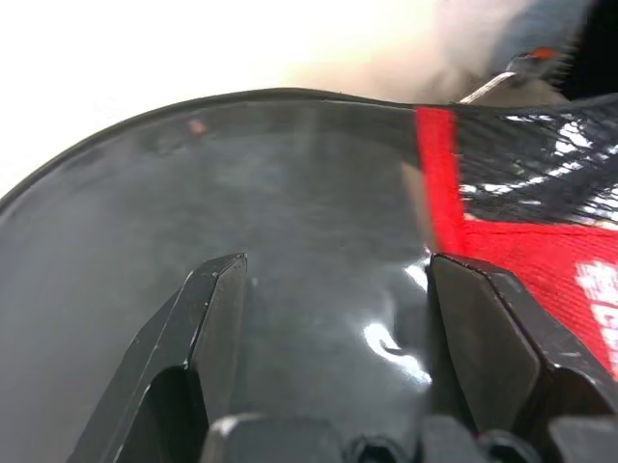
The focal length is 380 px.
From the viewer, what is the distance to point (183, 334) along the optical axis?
6.7cm

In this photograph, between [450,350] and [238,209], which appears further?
[238,209]

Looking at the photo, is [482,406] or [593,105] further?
[593,105]

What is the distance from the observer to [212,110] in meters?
0.152

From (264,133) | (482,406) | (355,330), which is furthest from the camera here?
(264,133)

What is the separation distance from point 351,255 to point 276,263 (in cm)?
2.4

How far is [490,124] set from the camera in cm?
13.4

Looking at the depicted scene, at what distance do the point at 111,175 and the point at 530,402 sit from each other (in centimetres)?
14.7

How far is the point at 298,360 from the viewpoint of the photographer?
0.102 meters

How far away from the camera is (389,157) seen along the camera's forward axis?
13.9 centimetres

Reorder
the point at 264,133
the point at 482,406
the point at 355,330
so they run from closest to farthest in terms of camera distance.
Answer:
the point at 482,406, the point at 355,330, the point at 264,133

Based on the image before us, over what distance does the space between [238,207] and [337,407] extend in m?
0.074

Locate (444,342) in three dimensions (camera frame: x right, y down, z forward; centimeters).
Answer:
(3.7, 2.9, 10.2)

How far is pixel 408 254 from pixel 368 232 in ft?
0.049

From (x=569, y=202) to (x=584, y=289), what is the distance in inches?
1.28

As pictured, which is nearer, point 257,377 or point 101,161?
point 257,377

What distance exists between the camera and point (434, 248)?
117 mm

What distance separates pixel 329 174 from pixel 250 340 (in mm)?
67

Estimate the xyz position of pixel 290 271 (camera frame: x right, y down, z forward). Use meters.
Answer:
(-0.006, 0.011, 0.119)

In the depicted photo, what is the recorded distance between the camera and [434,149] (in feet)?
0.439

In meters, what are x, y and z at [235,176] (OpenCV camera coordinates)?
(-0.027, -0.022, 0.143)

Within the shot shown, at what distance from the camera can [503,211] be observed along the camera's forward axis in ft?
0.393

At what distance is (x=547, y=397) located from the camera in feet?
0.203
